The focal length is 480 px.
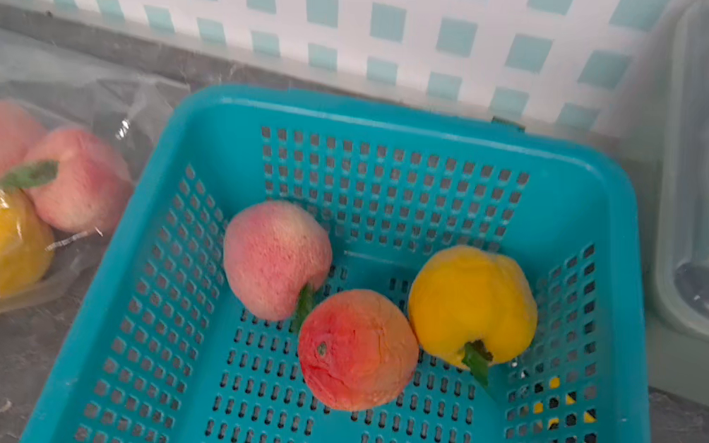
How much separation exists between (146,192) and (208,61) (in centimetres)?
24.6

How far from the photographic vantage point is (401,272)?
0.360m

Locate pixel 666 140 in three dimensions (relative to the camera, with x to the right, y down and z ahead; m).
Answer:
(0.177, -0.041, 0.295)

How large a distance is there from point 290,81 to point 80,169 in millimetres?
211

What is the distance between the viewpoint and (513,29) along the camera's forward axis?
43.2 cm

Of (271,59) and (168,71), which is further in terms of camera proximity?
(271,59)

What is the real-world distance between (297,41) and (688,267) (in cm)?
38.4

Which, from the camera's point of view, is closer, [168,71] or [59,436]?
[59,436]

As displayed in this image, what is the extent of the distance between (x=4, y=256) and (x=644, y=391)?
0.367 m

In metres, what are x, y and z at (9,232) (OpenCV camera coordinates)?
(-0.225, 0.007, 0.293)

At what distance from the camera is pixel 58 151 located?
0.327 meters

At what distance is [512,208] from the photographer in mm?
316

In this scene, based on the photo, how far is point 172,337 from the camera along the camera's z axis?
277 millimetres

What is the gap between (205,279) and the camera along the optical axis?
31.1 cm

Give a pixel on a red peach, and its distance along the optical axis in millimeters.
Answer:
(357, 348), 257 millimeters

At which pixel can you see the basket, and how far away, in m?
[120,319], 0.231 m

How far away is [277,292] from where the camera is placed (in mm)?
290

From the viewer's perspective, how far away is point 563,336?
271 mm

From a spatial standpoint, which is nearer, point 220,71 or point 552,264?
point 552,264
